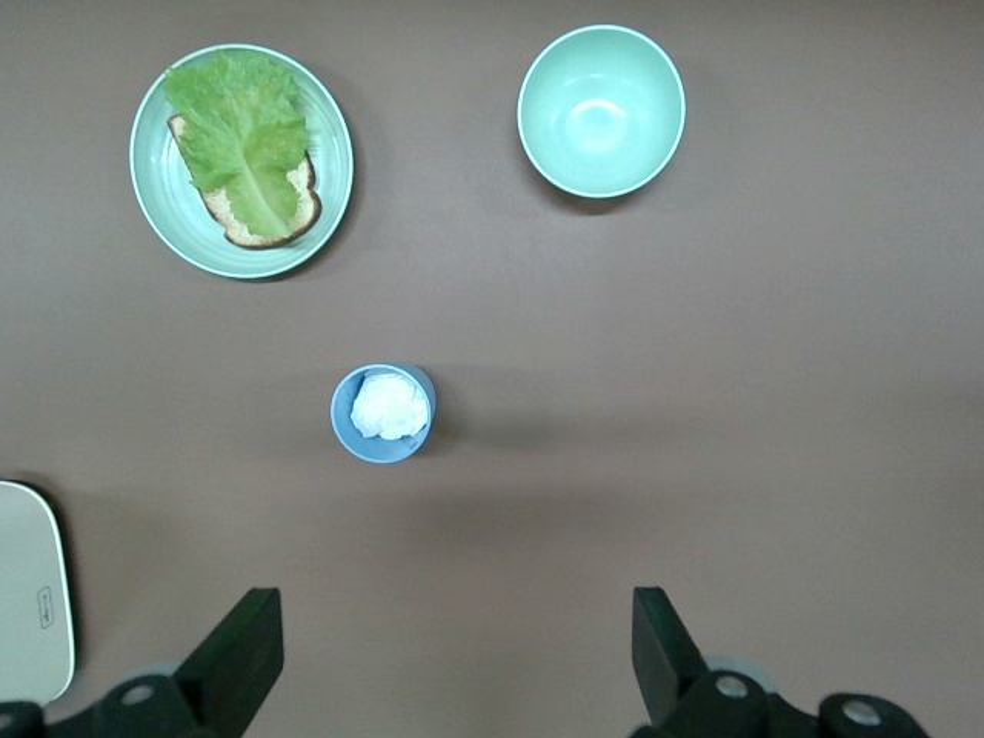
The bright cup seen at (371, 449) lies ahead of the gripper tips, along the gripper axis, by 13.0 in.
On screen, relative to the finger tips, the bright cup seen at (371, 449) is higher.
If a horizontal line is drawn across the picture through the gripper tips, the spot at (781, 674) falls below it.
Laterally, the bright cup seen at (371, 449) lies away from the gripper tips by 3.7 in left.
